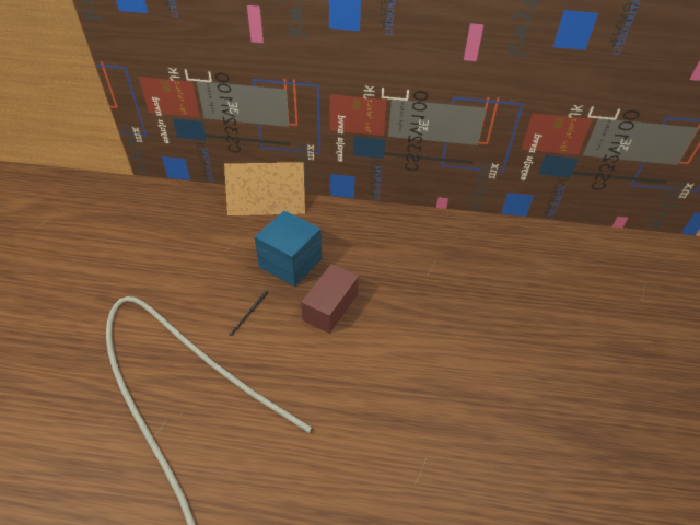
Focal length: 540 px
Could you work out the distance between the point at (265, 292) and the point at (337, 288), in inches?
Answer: 3
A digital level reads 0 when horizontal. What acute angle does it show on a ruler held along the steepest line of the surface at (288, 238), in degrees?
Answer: 0
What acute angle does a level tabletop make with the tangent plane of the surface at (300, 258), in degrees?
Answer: 90
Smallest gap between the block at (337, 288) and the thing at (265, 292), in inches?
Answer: 2
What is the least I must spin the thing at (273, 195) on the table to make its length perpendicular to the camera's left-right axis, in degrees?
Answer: 86
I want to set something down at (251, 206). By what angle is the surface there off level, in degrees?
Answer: 53
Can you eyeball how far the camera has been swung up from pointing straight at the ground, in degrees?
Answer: 42
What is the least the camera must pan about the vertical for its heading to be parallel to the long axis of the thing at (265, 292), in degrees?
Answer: 27
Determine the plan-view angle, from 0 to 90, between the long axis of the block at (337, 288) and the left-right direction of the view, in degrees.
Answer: 61
